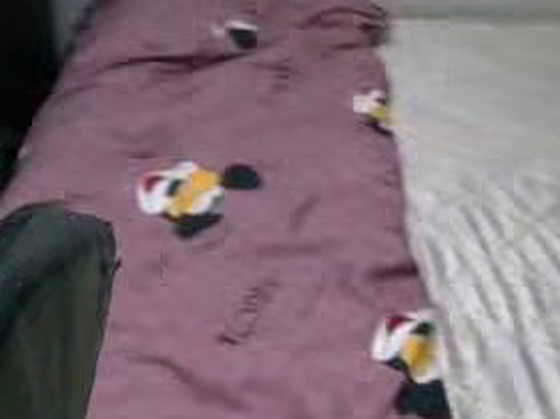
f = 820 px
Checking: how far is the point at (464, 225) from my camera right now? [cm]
Around 84.1 cm
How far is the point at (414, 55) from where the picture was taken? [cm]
Around 128.1 cm
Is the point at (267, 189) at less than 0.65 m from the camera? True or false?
False
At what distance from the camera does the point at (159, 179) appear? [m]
Around 0.888 m
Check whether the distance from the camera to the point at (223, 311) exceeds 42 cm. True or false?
True
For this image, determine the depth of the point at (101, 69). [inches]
Around 43.6 in
